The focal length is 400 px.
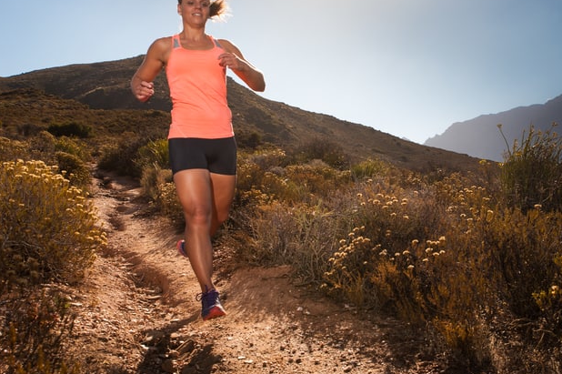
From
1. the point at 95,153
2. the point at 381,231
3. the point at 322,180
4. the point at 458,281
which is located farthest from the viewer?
the point at 95,153

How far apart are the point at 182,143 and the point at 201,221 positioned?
0.63 m

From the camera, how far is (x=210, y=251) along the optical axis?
329cm

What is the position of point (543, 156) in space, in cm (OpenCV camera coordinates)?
(332, -39, 485)

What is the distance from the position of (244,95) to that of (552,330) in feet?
164

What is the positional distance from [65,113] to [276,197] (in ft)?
102

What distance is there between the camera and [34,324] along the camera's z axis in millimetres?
2291

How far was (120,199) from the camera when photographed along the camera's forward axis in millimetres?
9103

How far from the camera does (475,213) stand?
321 cm

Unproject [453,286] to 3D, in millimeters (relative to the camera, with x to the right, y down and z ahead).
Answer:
(1130, 650, 2555)

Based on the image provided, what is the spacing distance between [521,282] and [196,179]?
7.95ft

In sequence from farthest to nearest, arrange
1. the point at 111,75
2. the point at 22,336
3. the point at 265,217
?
the point at 111,75
the point at 265,217
the point at 22,336

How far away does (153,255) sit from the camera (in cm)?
522

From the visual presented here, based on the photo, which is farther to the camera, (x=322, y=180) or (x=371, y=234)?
(x=322, y=180)

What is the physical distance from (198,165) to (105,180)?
943 centimetres

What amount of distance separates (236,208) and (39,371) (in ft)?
14.1

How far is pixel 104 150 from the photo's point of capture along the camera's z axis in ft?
53.3

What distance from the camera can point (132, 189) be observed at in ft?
34.3

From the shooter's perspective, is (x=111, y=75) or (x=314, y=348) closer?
(x=314, y=348)

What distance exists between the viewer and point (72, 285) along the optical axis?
137 inches

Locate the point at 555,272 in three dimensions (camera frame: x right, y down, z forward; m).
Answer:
(1.76, 0.55, 2.46)

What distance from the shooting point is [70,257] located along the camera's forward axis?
362 cm

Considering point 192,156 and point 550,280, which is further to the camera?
point 192,156
